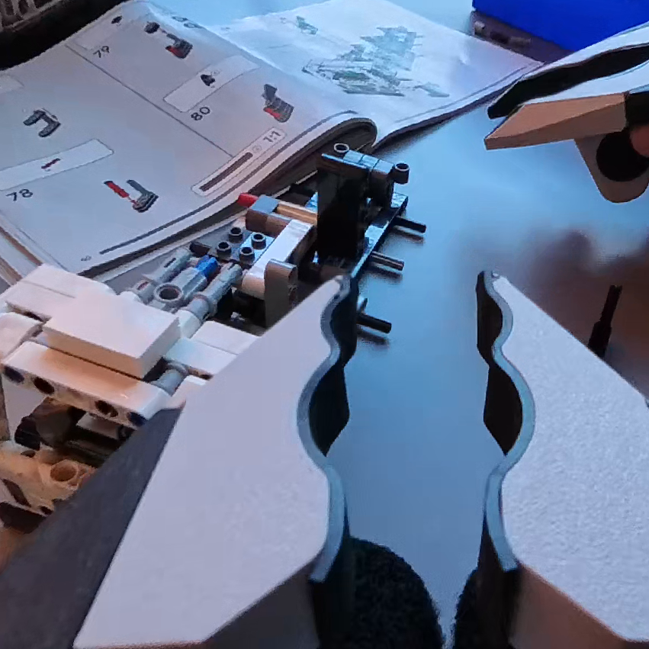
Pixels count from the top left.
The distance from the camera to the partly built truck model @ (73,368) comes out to 14.9 cm.
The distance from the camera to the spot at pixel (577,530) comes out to 7.0 cm.
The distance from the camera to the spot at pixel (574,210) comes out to 32.0 cm.
